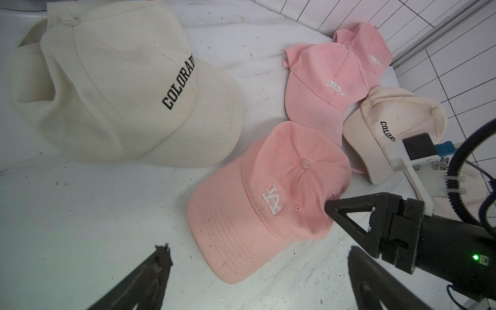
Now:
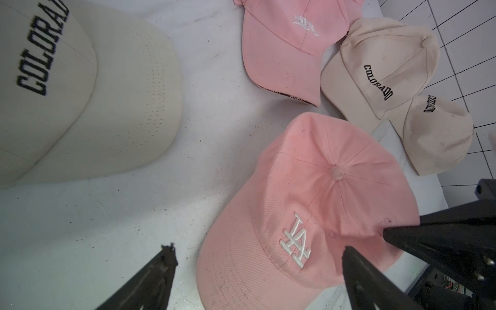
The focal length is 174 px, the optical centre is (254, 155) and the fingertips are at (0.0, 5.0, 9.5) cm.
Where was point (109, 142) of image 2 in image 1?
[193, 145]
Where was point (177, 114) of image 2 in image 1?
[238, 135]
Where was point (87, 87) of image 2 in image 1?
[190, 108]
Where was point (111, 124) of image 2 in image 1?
[197, 133]
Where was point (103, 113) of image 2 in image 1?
[194, 125]
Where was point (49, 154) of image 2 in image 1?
[159, 145]
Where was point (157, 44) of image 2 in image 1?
[232, 87]
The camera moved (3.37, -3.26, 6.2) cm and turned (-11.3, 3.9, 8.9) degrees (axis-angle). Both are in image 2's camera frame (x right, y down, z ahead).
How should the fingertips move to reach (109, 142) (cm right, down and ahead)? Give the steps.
Match in image 1: (193, 145)
Lens distortion: small
With the camera's turn undone = (193, 145) rotated by (11.3, -3.9, -8.9) degrees = (174, 120)
Disparity in x = 174 − 109 = 65 px
Pixels from centre = 174 − 254 = -80 px
Depth = (focal length × move right − pixels from centre × move ahead) / disparity = (174 × 3.37 − (-80) × 6.2) / 65 = (586.38 − (-496)) / 65 = 1082.38 / 65 = 16.7 cm
Right of the camera ≈ -14.0 cm
Down from the camera ≈ -1.1 cm
Offset = (right, down, depth) − fingertips = (-14.0, -1.1, 16.7) − (0.0, 5.0, 9.5) = (-14.0, -6.1, 7.2) cm
Is that point where the fingertips would close? no
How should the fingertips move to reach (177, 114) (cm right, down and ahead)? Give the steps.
Match in image 1: (238, 135)
Lens distortion: small
With the camera's turn undone = (238, 135) rotated by (11.3, -3.9, -8.9) degrees = (219, 103)
Disparity in x = 219 − 177 = 42 px
Pixels from centre = 219 − 254 = -35 px
Depth = (focal length × move right − pixels from centre × move ahead) / disparity = (174 × 3.37 − (-35) × 6.2) / 42 = (586.38 − (-217)) / 42 = 803.38 / 42 = 19.1 cm
Right of the camera ≈ -8.5 cm
Down from the camera ≈ -4.2 cm
Offset = (right, down, depth) − fingertips = (-8.5, -4.2, 19.1) − (0.0, 5.0, 9.5) = (-8.5, -9.2, 9.6) cm
Is that point where the fingertips would close? no
